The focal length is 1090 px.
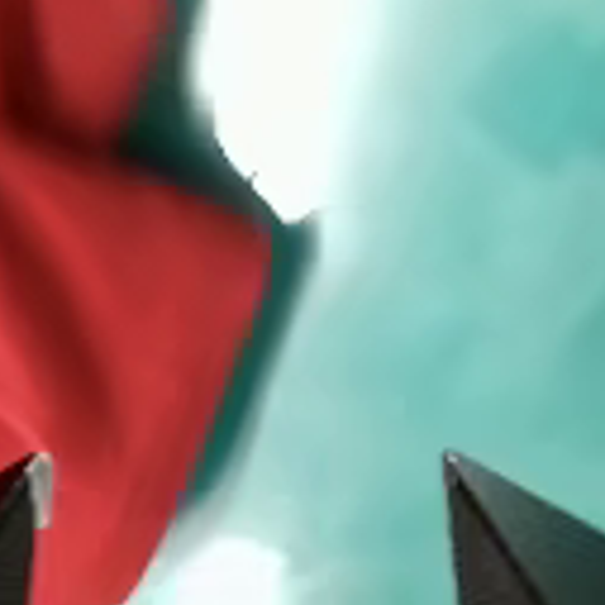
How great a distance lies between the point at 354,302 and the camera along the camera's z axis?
27.3 cm

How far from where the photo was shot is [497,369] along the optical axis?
0.880ft

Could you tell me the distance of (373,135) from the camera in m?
0.25

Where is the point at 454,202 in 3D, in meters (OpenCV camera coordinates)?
(0.034, -0.023, 0.254)

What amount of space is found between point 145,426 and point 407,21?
126mm

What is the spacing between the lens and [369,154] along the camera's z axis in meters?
0.26

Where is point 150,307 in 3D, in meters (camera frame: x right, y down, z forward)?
(-0.039, 0.001, 0.276)

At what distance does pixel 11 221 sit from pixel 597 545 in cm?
18.1

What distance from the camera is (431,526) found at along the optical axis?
29.3cm

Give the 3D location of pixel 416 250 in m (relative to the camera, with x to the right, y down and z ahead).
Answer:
(0.027, -0.012, 0.262)

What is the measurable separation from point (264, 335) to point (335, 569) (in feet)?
0.24

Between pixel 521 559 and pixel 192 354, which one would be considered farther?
pixel 192 354

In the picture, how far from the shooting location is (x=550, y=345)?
262 mm

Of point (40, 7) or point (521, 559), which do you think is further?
point (40, 7)

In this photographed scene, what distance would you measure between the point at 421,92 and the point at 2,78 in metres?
0.10

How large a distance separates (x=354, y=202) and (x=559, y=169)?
4.7cm

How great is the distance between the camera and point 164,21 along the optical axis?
25.6 centimetres

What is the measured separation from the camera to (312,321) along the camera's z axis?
0.915ft

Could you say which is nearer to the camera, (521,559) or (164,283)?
(521,559)

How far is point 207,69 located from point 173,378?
0.265 ft

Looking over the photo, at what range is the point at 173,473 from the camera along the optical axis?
302 millimetres
